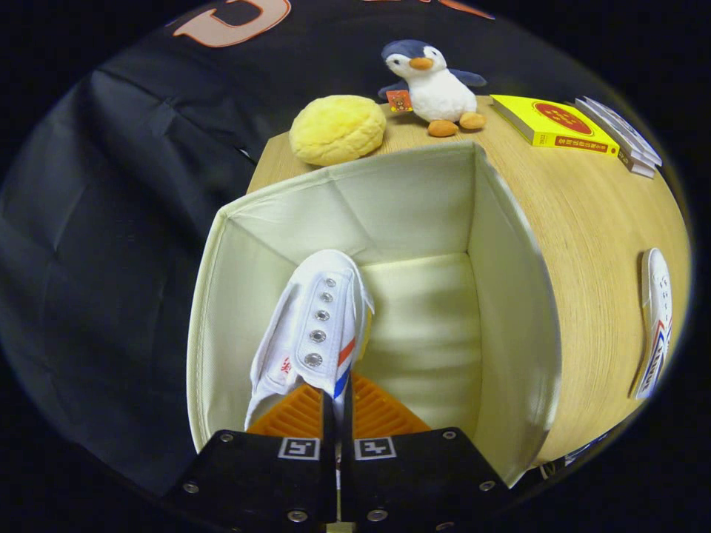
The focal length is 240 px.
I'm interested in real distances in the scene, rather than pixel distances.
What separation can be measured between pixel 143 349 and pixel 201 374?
604 millimetres

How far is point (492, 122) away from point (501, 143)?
82 mm

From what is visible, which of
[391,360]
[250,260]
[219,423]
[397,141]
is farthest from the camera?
[397,141]

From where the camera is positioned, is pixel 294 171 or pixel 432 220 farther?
pixel 294 171

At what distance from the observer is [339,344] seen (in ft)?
0.426

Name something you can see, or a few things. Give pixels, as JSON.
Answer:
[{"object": "bench", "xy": [596, 221]}, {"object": "open storage box", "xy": [515, 296]}]

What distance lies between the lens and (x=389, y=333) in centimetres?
25.1

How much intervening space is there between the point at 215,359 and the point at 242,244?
107mm

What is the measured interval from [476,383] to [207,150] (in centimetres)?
98.0

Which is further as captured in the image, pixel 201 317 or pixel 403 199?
pixel 403 199

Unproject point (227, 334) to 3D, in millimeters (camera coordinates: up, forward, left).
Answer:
(-55, 150, 91)

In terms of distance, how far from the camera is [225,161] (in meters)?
0.717

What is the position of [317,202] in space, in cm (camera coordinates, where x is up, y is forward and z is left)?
(5.4, 17.0, 2.7)

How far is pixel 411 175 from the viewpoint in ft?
0.484

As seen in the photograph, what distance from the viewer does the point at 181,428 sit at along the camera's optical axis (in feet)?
1.410

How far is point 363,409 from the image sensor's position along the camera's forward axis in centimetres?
9.3

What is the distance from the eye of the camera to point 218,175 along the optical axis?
729mm

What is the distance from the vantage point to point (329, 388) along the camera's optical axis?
11.0 cm
